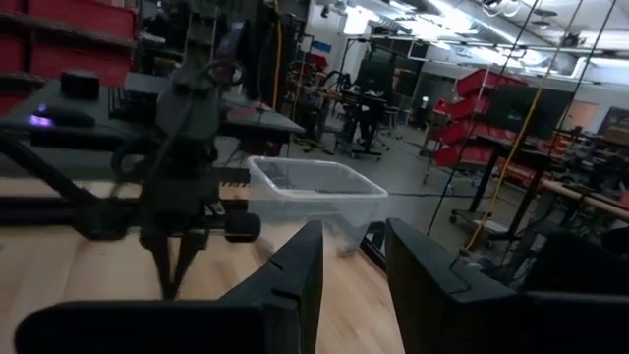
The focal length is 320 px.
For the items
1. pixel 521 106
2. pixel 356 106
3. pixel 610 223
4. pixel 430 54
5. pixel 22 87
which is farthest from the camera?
pixel 430 54

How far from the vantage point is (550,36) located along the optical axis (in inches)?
193.01

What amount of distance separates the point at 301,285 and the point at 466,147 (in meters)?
3.955

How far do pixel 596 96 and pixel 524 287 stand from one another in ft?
13.546

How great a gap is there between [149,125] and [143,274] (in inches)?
23.43

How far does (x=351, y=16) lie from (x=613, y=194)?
4483 mm

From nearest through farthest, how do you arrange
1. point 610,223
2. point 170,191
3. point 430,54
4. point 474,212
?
point 170,191 < point 610,223 < point 474,212 < point 430,54

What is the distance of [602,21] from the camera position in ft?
14.992

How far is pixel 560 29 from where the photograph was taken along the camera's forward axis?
4782mm

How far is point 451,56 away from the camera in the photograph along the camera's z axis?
5290mm

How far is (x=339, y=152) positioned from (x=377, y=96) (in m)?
0.997

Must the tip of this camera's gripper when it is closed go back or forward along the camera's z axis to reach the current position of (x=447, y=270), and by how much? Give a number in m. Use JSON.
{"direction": "back", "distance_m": 0.041}

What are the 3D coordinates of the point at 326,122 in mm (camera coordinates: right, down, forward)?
(150, -871, 4949)

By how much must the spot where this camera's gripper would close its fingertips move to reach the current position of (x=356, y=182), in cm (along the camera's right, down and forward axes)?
(7.8, -1.0, 61.2)

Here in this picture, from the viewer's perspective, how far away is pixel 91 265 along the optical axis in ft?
1.538

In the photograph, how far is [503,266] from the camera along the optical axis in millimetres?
2469

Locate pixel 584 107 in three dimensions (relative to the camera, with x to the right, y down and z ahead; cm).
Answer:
(400.9, -106.6, 473.5)

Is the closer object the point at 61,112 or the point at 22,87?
the point at 61,112

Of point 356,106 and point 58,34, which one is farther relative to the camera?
point 356,106

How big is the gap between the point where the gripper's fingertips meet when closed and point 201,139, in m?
0.256

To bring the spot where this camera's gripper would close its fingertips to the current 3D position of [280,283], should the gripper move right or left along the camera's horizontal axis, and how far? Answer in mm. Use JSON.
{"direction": "left", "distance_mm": 18}

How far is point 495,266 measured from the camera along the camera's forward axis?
2.450 metres

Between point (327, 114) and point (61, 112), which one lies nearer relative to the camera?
point (61, 112)

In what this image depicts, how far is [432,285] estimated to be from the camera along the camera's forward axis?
6.6 centimetres

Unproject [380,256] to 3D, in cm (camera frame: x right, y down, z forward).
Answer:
(13.5, 16.4, 67.8)

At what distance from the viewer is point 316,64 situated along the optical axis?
5.358 m

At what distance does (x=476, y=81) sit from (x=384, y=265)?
3.697 m
